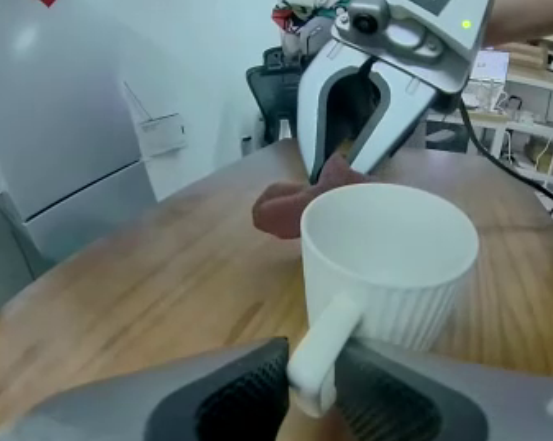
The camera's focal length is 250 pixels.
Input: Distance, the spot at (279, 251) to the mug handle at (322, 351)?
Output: About 176mm.
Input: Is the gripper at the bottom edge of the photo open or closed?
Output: It is closed around the handle of the mug.
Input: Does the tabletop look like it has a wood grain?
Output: Yes, the tabletop has a visible wood grain.
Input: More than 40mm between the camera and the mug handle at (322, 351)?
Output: Yep.
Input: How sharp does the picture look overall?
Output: Slightly soft and blurry.
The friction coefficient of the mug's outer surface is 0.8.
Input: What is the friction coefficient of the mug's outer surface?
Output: The friction coefficient of the mug's outer surface is 0.8.
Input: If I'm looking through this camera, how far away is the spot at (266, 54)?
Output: About 1340mm.
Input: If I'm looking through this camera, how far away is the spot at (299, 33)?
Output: About 702mm.
